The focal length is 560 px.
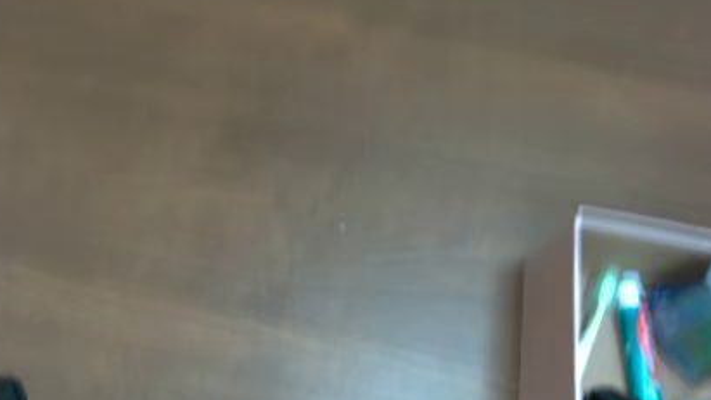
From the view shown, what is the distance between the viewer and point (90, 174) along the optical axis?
1.712ft

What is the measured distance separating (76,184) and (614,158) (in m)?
0.54

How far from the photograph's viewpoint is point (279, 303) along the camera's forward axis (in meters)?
0.49

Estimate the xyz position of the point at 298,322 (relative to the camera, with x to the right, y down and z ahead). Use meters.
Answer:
(-0.050, 0.107, 0.484)

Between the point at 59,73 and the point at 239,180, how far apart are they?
23.2 centimetres

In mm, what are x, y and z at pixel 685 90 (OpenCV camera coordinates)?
(364, -120, 651)

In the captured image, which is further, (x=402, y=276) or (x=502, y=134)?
(x=502, y=134)

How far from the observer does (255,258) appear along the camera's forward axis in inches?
19.87

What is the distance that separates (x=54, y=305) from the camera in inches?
18.22

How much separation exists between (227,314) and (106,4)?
0.39 metres

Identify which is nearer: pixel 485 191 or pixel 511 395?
pixel 511 395

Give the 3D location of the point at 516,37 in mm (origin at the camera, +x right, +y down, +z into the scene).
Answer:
(176, -180, 640)

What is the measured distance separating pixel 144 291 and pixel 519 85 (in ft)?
1.45

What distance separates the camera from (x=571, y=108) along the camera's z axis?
2.044 feet

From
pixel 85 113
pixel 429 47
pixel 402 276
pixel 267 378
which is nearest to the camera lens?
pixel 267 378

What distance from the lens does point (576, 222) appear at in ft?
1.45

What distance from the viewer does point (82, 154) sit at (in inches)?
20.83

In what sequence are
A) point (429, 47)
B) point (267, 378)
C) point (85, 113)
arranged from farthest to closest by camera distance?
point (429, 47), point (85, 113), point (267, 378)

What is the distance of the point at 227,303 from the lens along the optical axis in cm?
48.3

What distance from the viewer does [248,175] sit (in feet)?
1.77

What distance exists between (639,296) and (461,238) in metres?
0.16

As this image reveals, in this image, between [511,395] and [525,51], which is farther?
[525,51]

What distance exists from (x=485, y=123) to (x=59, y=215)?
431mm
